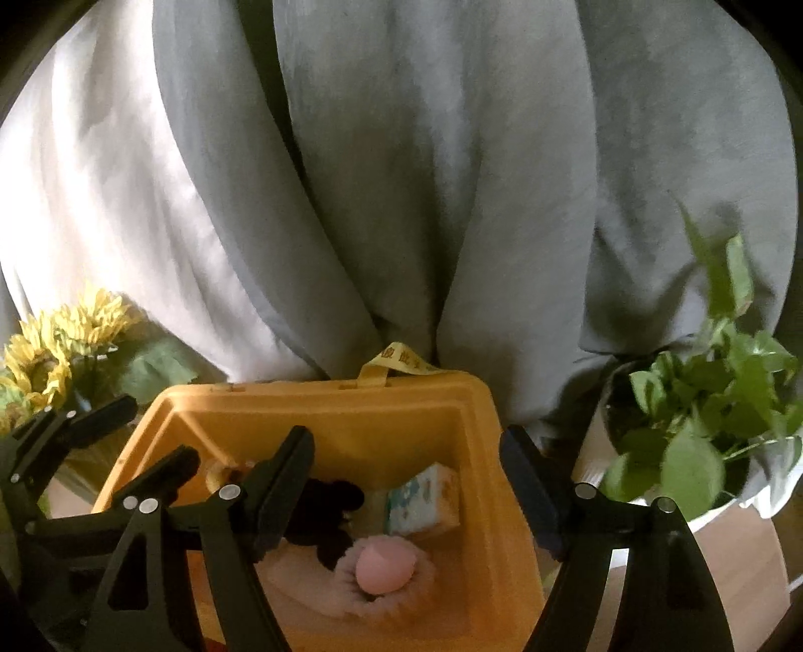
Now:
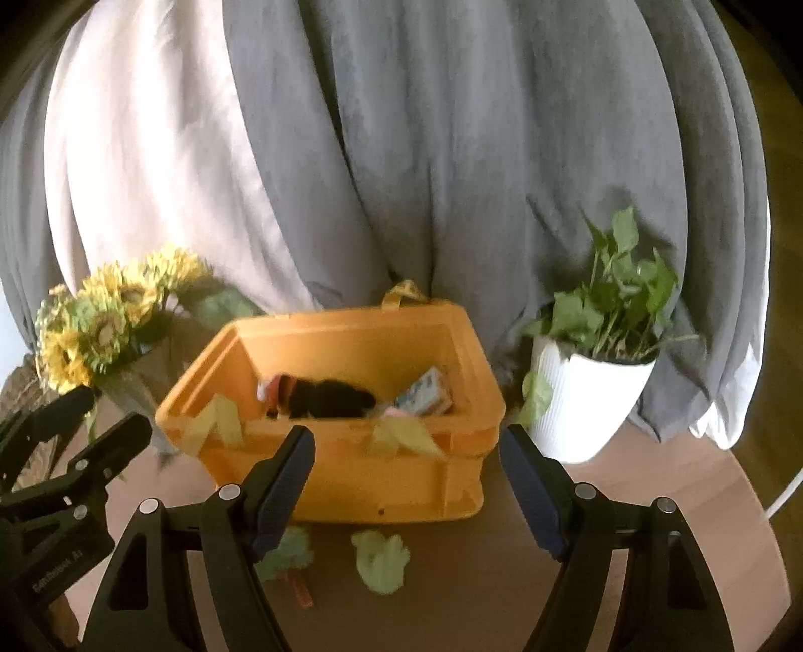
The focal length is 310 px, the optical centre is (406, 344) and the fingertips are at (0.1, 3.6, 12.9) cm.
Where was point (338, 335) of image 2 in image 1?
[301, 419]
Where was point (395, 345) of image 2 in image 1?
[382, 434]
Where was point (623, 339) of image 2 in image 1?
[709, 438]
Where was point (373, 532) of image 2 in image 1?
out of view
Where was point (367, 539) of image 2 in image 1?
out of view
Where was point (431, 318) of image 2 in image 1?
[432, 398]
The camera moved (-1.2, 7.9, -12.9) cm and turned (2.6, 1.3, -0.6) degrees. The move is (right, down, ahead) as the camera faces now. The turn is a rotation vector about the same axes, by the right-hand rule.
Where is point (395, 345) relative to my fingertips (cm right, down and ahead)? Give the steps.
In image 1: (382, 434)
Lens distortion: small
With the camera's turn undone = (382, 434) rotated by (-2.6, -1.3, 0.6) degrees = (373, 449)
Parallax in y = 449 - 345 = 104 px
Pixels from centre = 449 - 344 = 105 px
Depth = (focal length · move down - pixels from centre · move ahead) / parallax = (310 · 7.9 - 105 · (-12.9)) / 104 = (2449 - (-1354.5)) / 104 = 3803.5 / 104 = 36.6 cm
Right of the camera = (x - centre x) · depth / focal length = (395 - 406) · 36.6 / 310 = -1.3 cm
Down from the camera = (y - centre y) · depth / focal length = (345 - 344) · 36.6 / 310 = 0.1 cm
From the fingertips = (right, down, depth) - fingertips = (-1.3, 0.1, 36.6) - (0.1, 3.6, 12.9) = (-1.4, -3.5, 23.7) cm
Would closing now pinch that exact spot? no
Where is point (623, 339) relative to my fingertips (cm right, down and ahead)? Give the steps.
In image 1: (709, 438)
Lens distortion: too large to triangulate
Depth ≈ 25.8 cm
Right of the camera ≈ 22.0 cm
Down from the camera ≈ -0.5 cm
From the fingertips = (right, down, depth) - fingertips = (22.0, -0.5, 25.8) - (0.1, 3.6, 12.9) = (21.9, -4.1, 12.9) cm
Would closing now pinch that exact spot? no
